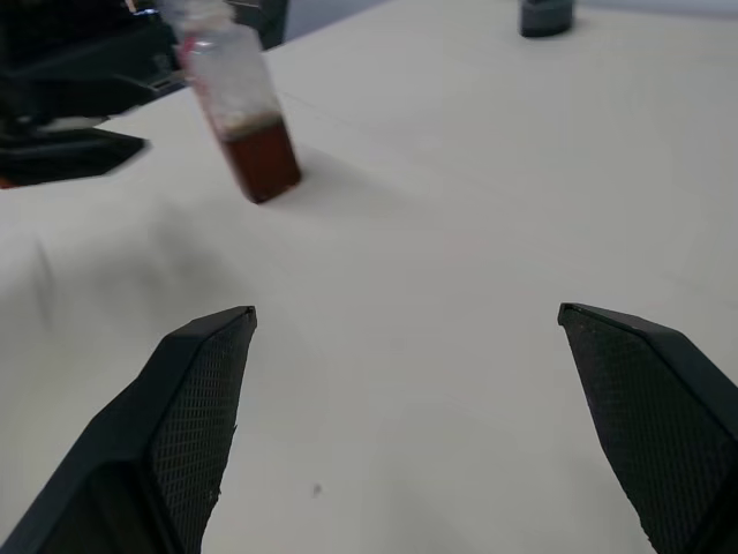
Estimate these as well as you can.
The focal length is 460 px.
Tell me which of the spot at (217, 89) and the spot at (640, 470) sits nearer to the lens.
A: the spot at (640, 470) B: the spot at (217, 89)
A
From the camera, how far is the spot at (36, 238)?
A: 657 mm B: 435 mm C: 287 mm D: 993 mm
B
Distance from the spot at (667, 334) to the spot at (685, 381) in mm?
12 mm
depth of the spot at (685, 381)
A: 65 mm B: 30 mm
A
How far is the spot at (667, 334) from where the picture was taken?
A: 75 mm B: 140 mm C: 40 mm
A
